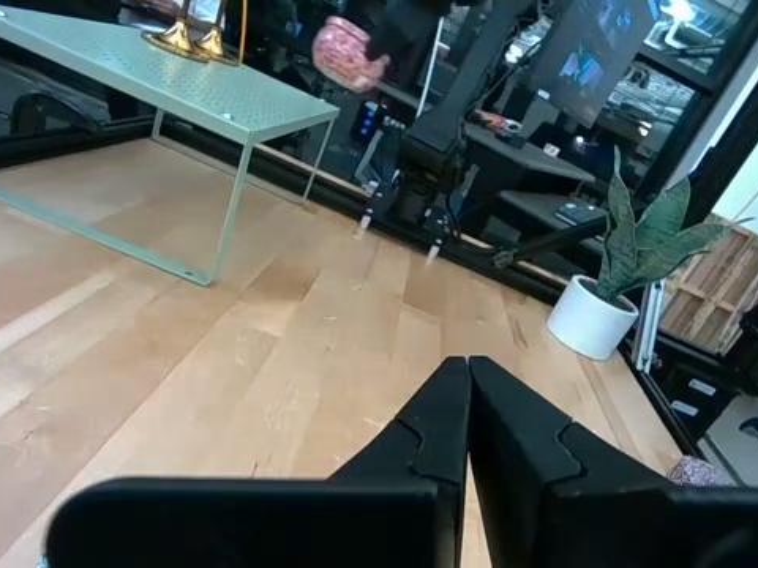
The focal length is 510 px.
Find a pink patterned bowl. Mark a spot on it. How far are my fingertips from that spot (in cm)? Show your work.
Where the fingertips would meet: pixel (464, 378), depth ≈ 11.0 cm
Pink patterned bowl: pixel (340, 41), depth ≈ 43.2 cm
Ahead = object depth − fingertip depth = 43.2 − 11.0 = 32.2 cm
Right of the fingertips ≈ -7.5 cm
Down from the fingertips ≈ -23.0 cm
Straight-line distance = √(ahead² + right² + down²) = √(32.2² + (-7.5)² + (-23.0)²) = 40.3 cm
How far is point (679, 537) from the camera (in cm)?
3.5
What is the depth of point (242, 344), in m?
0.377
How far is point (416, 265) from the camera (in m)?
0.677
